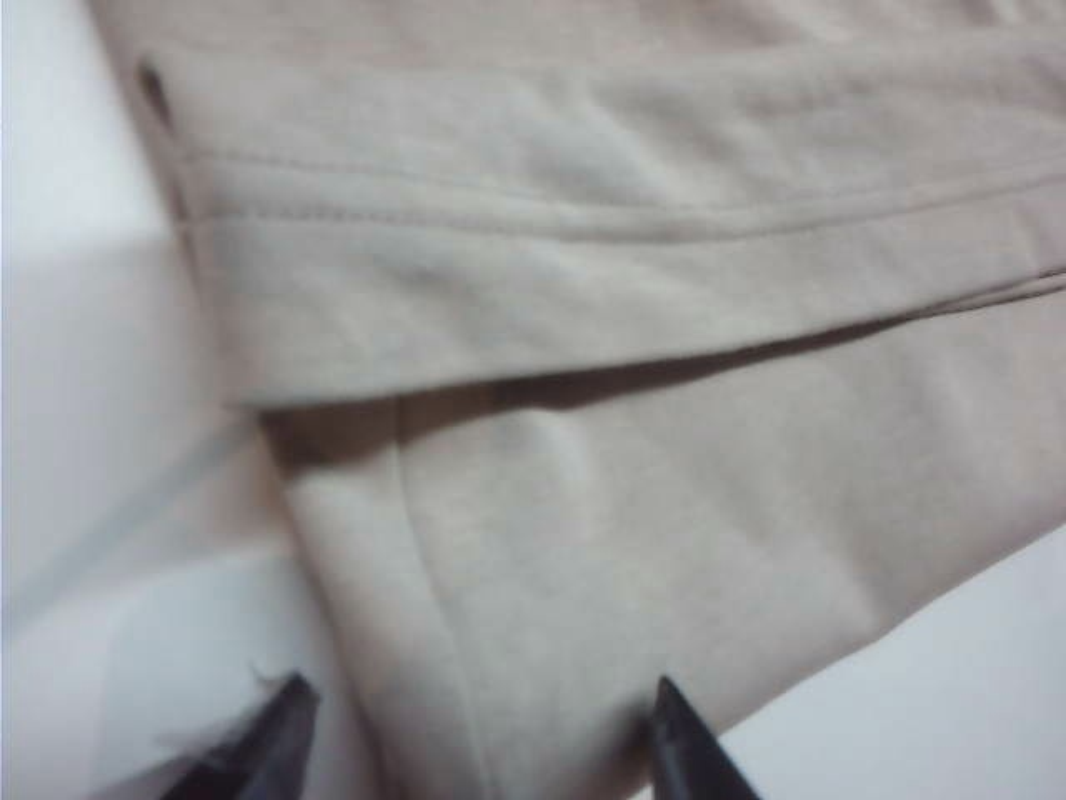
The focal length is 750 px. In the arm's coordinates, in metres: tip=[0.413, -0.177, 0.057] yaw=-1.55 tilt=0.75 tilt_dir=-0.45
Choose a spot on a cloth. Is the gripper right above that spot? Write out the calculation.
Cloth: pixel (642, 324)
Where the gripper would land: (454, 690)
Offset right in the image ~ 0.029 m
Offset up in the image ~ 0.055 m
Image right, in the arm's axes = (cos(yaw), sin(yaw)) = (cos(-1.55), sin(-1.55)) = (0.021, -1.000)
Image up, in the arm's axes = (-sin(yaw), cos(yaw)) = (1.000, 0.021)
Move = offset right * image right + offset up * image up = 0.029 * (0.021, -1.000) + 0.055 * (1.000, 0.021) = (0.056, -0.028) m
Goal = tip + move = (0.413, -0.177) + (0.056, -0.028) = (0.469, -0.205) m
Length of the move = sqrt(0.056**2 + (-0.028)**2) = 0.063 m
Lined up (within 0.02 m)? 0.063 >= 0.02, so no
